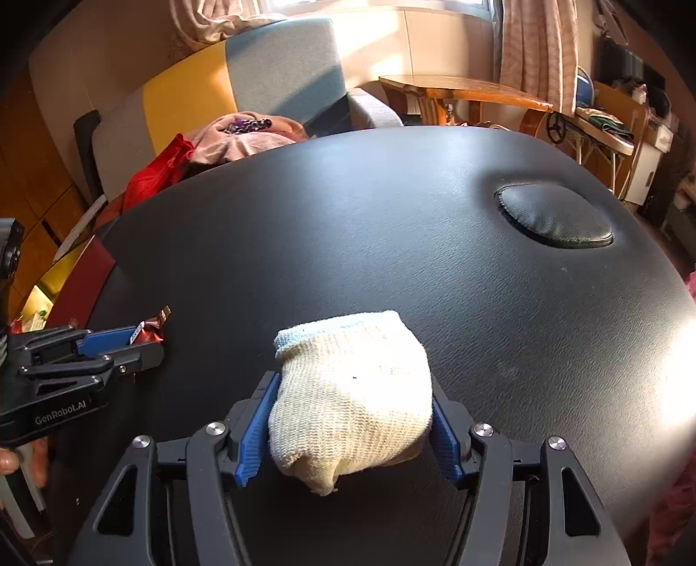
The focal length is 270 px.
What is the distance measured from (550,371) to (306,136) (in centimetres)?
90.2

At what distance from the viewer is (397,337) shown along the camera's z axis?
109mm

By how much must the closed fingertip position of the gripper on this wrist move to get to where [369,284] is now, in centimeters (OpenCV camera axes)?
(1.3, -5.0, 4.6)

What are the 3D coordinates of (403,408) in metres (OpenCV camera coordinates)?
(0.019, 0.035, 0.086)

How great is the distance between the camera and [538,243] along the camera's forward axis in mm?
181

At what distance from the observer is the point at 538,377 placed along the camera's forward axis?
118 millimetres

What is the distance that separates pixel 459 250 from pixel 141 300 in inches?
11.41

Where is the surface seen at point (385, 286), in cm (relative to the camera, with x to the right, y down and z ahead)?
(2.5, -1.2, 17.3)

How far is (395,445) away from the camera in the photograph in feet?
0.271

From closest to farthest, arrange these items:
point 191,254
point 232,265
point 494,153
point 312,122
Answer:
1. point 232,265
2. point 191,254
3. point 494,153
4. point 312,122

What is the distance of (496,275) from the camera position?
0.165 meters

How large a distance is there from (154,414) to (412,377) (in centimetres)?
16.7

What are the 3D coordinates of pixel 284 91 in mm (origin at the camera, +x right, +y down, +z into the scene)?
(-209, -714, 666)

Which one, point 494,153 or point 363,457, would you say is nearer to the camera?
point 363,457

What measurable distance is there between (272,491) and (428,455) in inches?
3.07

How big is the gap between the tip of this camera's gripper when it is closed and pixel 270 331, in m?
0.064

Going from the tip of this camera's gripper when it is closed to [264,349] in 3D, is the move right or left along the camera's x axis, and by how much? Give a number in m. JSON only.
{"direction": "left", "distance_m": 0.051}

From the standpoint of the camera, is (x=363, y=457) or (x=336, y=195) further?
(x=336, y=195)

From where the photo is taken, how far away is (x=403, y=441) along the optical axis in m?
0.083

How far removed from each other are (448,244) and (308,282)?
0.108 metres

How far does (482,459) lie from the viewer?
6.1 cm

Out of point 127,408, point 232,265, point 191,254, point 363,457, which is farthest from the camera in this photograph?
point 191,254

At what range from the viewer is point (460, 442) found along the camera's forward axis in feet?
0.229

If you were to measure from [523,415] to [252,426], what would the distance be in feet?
0.416

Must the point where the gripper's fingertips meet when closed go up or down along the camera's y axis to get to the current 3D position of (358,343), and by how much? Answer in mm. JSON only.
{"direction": "up", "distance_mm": 22}

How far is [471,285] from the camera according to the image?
163mm

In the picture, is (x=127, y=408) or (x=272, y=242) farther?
(x=272, y=242)
